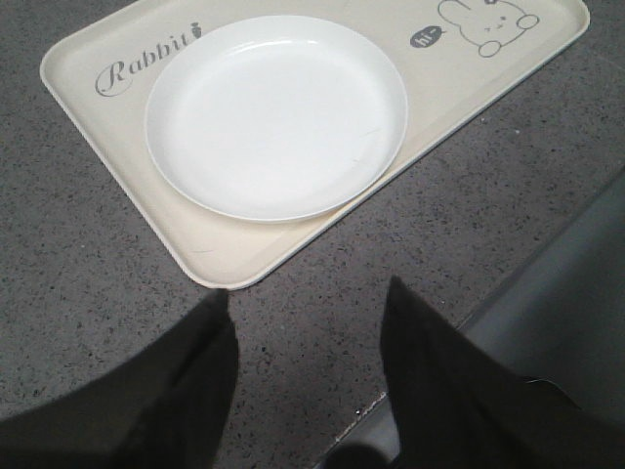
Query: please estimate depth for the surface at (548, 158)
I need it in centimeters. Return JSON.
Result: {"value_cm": 33.3}
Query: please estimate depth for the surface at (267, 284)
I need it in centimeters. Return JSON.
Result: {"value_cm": 29.5}
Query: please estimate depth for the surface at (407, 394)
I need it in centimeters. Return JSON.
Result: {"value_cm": 10.2}
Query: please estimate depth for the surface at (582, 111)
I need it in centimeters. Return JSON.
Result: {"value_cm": 35.1}
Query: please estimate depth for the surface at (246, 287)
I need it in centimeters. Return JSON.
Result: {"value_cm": 29.5}
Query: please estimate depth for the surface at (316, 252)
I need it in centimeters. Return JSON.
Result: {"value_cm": 30.5}
